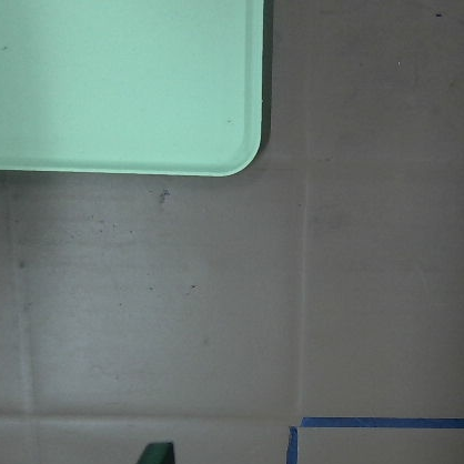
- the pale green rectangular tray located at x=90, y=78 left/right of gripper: Left
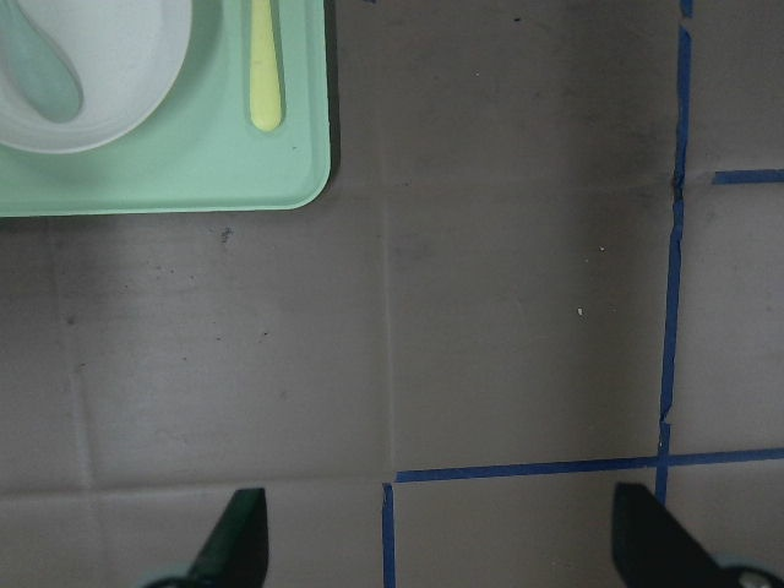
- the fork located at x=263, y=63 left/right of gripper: Left
